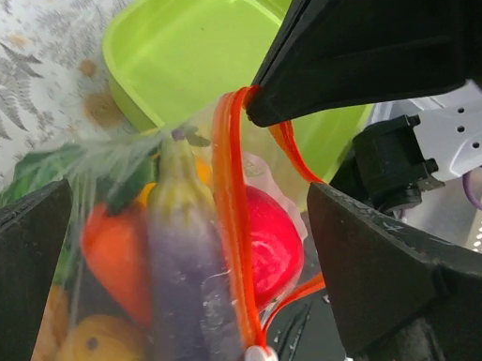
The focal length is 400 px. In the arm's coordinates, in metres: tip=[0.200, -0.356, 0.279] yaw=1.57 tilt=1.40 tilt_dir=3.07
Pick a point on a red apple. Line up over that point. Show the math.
Red apple: pixel (278, 250)
Where the gripper would land: (83, 293)
Offset right in the picture ≈ 0.071 m
Offset up in the picture ≈ -0.003 m
Picture right, in the arm's axes = (cos(yaw), sin(yaw)) = (cos(1.57), sin(1.57)) = (0.001, 1.000)
Picture up, in the arm's axes = (-sin(yaw), cos(yaw)) = (-1.000, 0.001)
Move = offset right · picture right + offset up · picture up = 0.071 · (0.001, 1.000) + (-0.003) · (-1.000, 0.001) = (0.003, 0.071) m
Goal = tip + move = (0.200, -0.356) + (0.003, 0.071) = (0.203, -0.285) m
Length of the move = √(0.003² + 0.071²) = 0.071 m
Already lined up (within 0.02 m)? 0.071 ≥ 0.02, so no
